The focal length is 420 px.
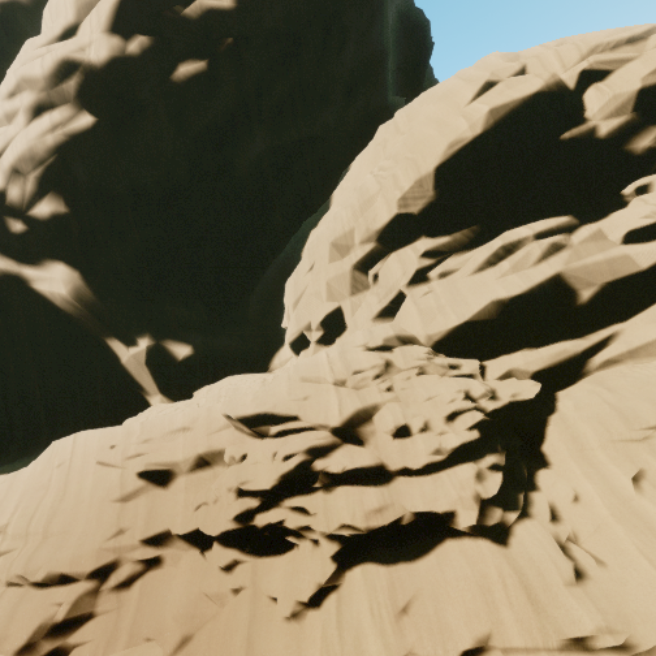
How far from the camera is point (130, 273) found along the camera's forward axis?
25.0 metres

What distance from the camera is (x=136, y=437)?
13.0m

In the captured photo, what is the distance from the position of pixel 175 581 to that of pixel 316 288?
11.5 metres

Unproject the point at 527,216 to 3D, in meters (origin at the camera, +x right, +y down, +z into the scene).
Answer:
(6.72, -3.69, 14.45)

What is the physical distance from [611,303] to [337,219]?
9.78m

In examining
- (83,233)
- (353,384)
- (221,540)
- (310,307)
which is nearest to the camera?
(221,540)

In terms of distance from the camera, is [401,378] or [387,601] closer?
[387,601]

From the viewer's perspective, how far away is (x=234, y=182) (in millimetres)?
27587

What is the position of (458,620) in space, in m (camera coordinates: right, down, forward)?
(2.35, 5.26, 7.13)

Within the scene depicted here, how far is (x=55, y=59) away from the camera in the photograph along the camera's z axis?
2411 centimetres

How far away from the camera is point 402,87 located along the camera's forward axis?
46.1m

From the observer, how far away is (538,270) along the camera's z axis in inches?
518

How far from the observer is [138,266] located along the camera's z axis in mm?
25210

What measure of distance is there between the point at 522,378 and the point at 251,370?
13.8 metres

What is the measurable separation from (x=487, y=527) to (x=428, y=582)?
1.61 m

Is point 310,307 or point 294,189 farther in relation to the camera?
point 294,189

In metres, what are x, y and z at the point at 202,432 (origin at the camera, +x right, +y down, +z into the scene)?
(-3.76, 3.16, 12.18)

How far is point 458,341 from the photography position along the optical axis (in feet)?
43.9

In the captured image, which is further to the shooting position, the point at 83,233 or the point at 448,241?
the point at 83,233

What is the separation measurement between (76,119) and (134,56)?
17.1ft

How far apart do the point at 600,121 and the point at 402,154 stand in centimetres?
654

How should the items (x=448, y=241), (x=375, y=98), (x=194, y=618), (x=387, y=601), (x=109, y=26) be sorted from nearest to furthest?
(x=387, y=601) → (x=194, y=618) → (x=448, y=241) → (x=109, y=26) → (x=375, y=98)

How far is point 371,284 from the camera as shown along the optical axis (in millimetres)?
16049
